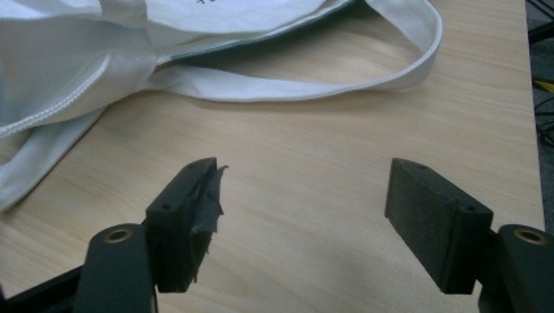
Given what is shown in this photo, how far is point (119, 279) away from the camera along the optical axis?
0.175ft

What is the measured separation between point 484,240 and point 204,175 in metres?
0.076

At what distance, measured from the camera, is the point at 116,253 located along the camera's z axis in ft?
0.198

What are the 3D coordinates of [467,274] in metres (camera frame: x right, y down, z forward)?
(0.048, 0.030, 0.071)

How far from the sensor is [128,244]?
0.063 metres

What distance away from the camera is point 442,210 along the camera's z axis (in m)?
0.073

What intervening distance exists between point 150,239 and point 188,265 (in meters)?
0.012

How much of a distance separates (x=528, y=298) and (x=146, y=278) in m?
0.069

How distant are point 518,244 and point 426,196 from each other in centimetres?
2.3

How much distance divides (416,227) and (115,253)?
0.080 m

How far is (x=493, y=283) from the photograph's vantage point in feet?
0.214

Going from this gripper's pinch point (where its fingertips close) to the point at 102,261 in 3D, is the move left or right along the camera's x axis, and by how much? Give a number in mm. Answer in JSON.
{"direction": "left", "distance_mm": 45}

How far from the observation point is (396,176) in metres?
0.095

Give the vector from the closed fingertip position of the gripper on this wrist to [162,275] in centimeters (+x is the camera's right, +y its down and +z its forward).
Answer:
(-3.8, 2.2, -4.1)

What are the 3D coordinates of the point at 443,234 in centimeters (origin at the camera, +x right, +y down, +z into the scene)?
(4.3, 2.0, 7.3)

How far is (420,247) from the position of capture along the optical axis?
8.3 centimetres

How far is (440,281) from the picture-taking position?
2.91 inches

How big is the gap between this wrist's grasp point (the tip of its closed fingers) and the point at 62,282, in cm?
7.8

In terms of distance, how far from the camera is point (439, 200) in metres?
0.074

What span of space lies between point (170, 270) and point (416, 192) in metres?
0.072

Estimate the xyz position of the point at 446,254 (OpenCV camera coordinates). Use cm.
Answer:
(4.3, 2.5, 7.2)
